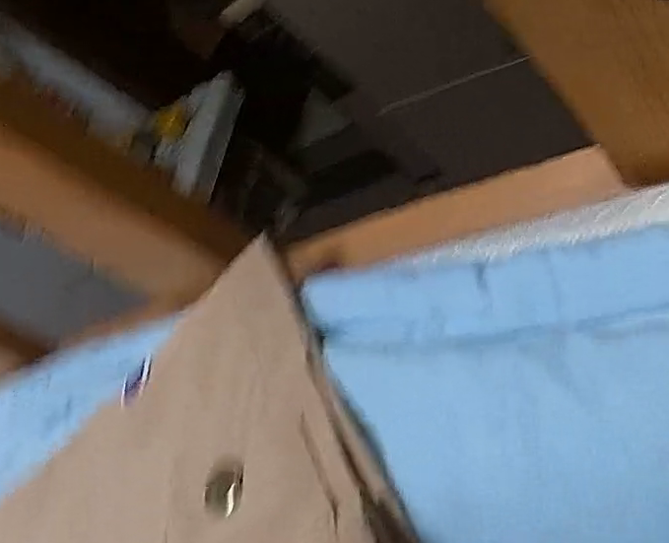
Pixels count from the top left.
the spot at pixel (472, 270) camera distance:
0.184 metres
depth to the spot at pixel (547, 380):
0.158 metres
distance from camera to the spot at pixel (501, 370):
0.168 metres
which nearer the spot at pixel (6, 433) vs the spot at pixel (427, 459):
the spot at pixel (427, 459)
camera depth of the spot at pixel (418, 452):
0.171 metres
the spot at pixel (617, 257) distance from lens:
0.160 metres
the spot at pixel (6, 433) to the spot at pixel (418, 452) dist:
0.231 metres
